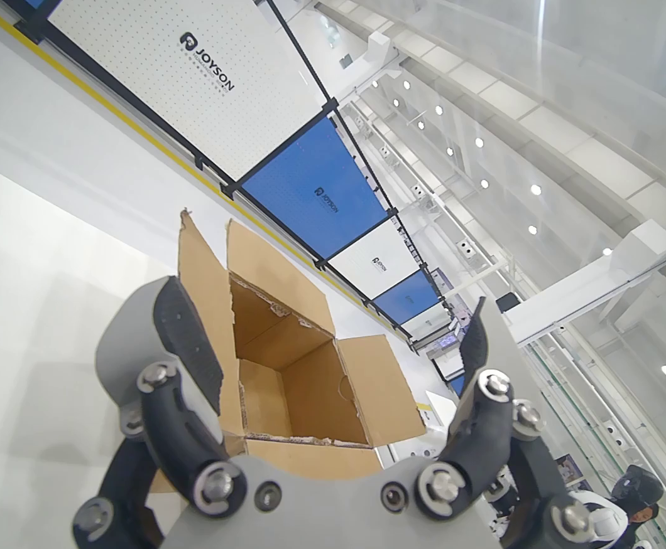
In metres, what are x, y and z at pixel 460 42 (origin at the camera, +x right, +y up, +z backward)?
(2.842, 5.232, -6.652)

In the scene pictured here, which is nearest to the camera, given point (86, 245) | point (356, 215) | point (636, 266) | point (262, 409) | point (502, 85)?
point (86, 245)

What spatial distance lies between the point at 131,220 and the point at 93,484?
56.50 inches

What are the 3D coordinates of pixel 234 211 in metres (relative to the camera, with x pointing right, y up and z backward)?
(-0.823, 0.535, -2.527)

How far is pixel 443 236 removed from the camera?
25.445 feet

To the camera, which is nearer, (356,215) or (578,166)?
(356,215)

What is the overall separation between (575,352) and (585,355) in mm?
207

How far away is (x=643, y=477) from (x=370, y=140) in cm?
882.7

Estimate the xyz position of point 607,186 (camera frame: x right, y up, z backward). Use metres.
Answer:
(4.807, 1.551, -5.039)

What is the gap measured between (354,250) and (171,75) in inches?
97.41

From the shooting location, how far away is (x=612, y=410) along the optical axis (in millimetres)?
6084

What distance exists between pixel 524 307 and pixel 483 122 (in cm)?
451.0

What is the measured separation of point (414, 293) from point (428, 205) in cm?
384.1

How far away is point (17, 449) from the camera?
24.9cm

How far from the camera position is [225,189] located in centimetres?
253.0

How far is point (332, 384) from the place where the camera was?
584 mm

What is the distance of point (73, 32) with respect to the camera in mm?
1538

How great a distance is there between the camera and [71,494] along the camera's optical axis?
0.862ft

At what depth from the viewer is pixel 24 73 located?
1280 mm

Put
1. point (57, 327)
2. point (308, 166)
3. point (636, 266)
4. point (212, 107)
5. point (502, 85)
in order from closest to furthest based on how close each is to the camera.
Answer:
1. point (57, 327)
2. point (212, 107)
3. point (308, 166)
4. point (636, 266)
5. point (502, 85)

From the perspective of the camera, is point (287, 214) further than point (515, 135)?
No

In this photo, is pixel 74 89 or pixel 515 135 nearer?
pixel 74 89

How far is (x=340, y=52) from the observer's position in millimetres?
8101
